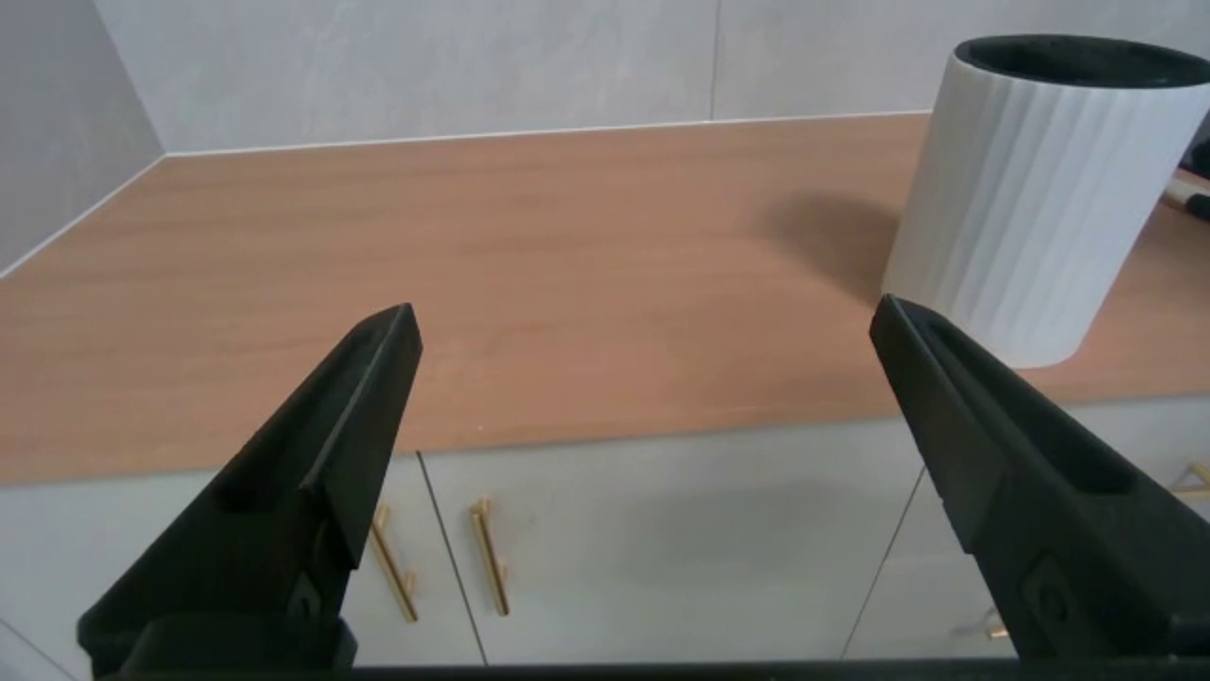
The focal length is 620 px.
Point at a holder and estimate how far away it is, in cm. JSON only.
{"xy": [1040, 190], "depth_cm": 38.1}
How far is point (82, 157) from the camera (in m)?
0.720
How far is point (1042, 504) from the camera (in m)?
0.079
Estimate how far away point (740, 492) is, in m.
0.497
